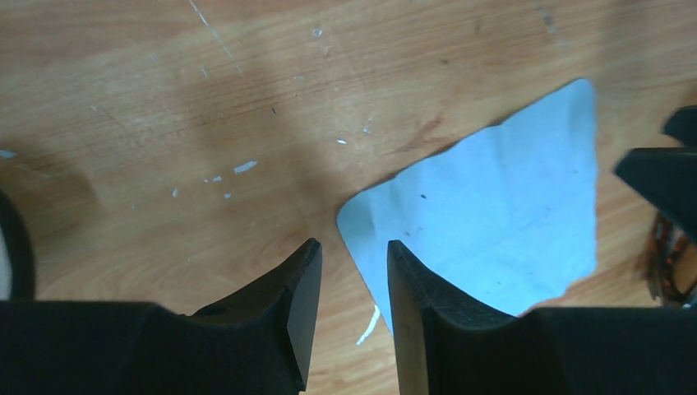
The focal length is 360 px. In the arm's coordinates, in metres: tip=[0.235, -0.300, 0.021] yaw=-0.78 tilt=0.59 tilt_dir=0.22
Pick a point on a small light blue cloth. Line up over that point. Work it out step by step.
Small light blue cloth: pixel (487, 207)
Where the gripper would land: (344, 233)
Offset right in the image ≈ 0.076 m
Offset up in the image ≈ 0.002 m
Image right, in the arm's axes = (cos(yaw), sin(yaw)) = (cos(-0.78), sin(-0.78)) = (0.711, -0.703)
Image up, in the arm's axes = (-sin(yaw), cos(yaw)) = (0.703, 0.711)
Move = offset right × image right + offset up × image up = 0.076 × (0.711, -0.703) + 0.002 × (0.703, 0.711) = (0.055, -0.052) m
New position = tip + move = (0.235, -0.300) + (0.055, -0.052) = (0.290, -0.352) m
Distance to move = √(0.055² + (-0.052)²) = 0.076 m
Lined up before the move (within 0.02 m)? 0.076 ≥ 0.02, so no
